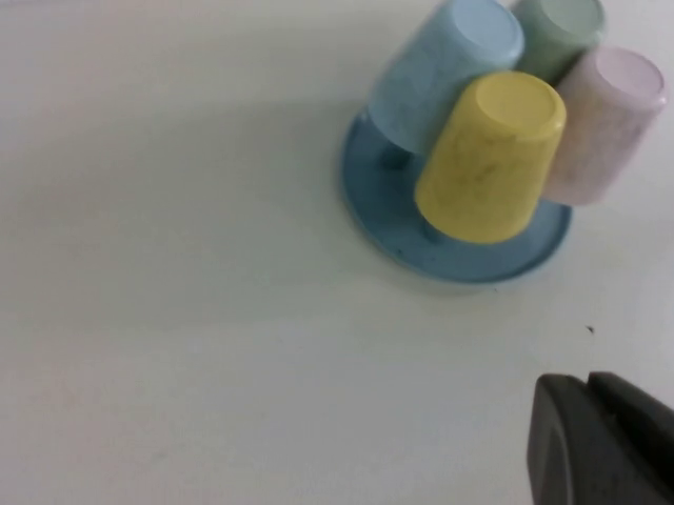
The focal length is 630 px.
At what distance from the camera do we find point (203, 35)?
1.759ft

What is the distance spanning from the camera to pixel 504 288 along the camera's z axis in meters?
0.466

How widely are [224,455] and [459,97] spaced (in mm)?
264

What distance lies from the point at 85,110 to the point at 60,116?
0.018 metres

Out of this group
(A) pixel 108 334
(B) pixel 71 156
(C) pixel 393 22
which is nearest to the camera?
(A) pixel 108 334

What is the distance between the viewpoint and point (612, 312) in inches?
18.69

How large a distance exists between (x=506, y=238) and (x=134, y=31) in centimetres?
34.5

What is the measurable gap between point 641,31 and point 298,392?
21.00 inches

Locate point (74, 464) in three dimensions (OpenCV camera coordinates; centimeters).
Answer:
(-14.7, 11.7, 35.4)

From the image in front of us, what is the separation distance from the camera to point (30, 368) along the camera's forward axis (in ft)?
1.228

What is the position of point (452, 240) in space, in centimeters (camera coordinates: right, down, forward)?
(8.6, -1.1, 47.6)

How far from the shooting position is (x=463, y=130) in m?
0.364

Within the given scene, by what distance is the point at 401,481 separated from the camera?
38.3 cm

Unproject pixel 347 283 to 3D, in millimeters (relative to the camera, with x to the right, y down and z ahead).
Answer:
(6, 20, 443)

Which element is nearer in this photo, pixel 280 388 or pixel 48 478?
pixel 48 478

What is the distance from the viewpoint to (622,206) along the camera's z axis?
530 mm

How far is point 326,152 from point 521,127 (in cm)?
18.7

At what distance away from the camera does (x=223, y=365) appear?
397 mm

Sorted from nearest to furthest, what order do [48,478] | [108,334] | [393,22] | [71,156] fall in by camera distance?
[48,478], [108,334], [71,156], [393,22]

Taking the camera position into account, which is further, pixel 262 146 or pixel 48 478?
pixel 262 146

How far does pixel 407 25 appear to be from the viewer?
0.592m

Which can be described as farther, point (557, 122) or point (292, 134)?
point (292, 134)

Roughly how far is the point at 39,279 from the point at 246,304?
0.428ft
